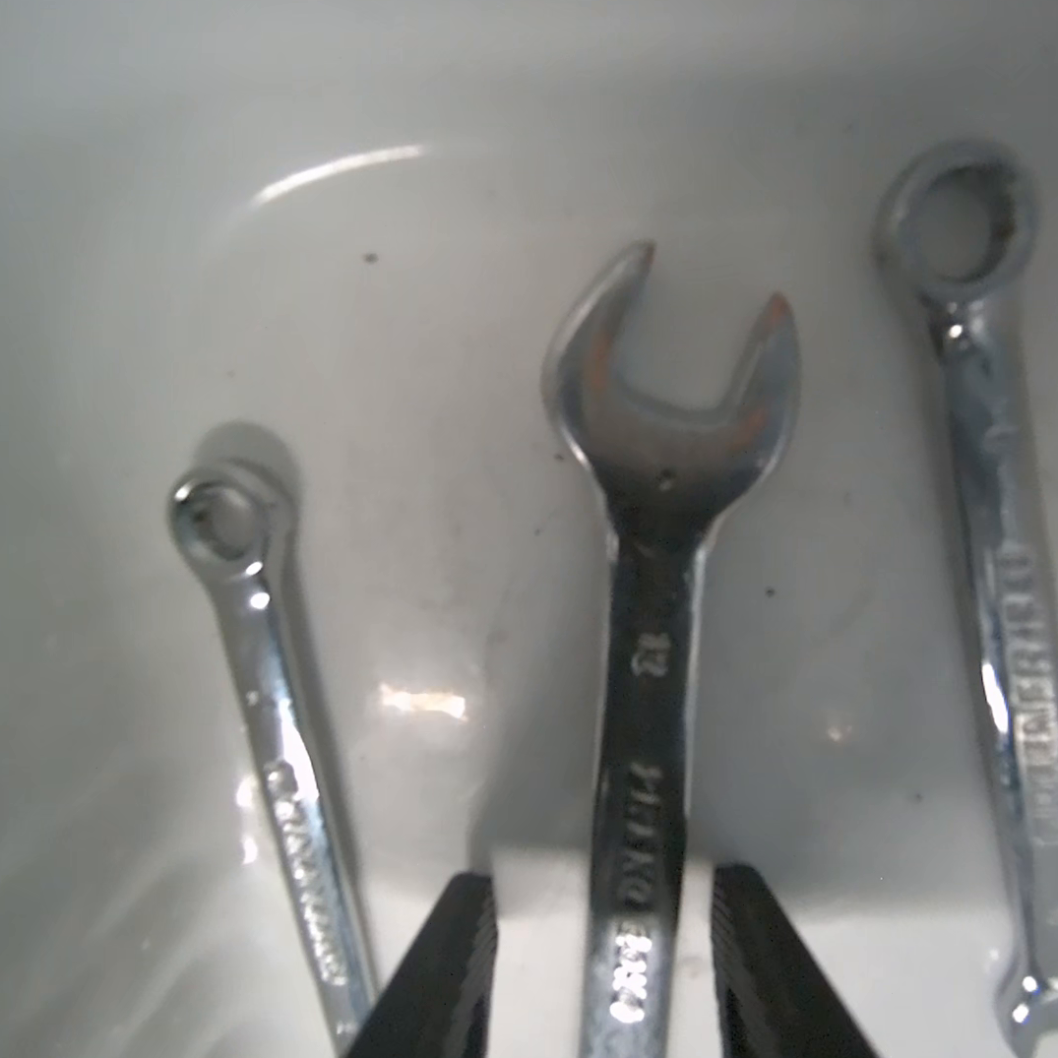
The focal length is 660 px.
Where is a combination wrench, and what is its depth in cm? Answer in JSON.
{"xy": [1012, 642], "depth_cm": 8.4}
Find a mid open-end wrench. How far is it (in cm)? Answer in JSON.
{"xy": [653, 540], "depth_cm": 7.8}
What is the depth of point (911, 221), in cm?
6.9
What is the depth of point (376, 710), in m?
0.092
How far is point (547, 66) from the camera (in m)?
0.066
